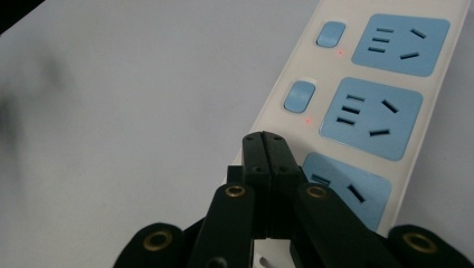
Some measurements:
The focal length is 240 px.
Input: Teleop here, how wide is the small blue switch seen at (302, 92) so I can set the jaws?
Output: 0.5 inches.
Input: Give the depth of the power strip relative to the camera.
a) 4.4 inches b) 9.4 inches c) 20.1 inches d) 43.0 inches
Output: a
Input: Based on this photo, what's the distance between the small blue switch seen at (302, 92) and the power strip seen at (349, 106)?
a) 2.0 inches b) 0.9 inches
Output: b
